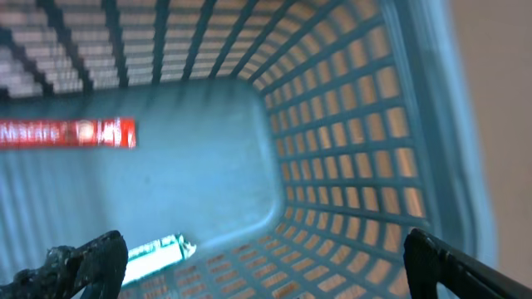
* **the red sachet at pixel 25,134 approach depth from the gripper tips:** 7.3 in
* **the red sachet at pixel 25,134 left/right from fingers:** 9.9 in to the left
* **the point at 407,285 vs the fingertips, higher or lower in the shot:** lower
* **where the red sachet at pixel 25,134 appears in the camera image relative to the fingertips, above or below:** above
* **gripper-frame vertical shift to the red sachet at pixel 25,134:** 1.4 in down
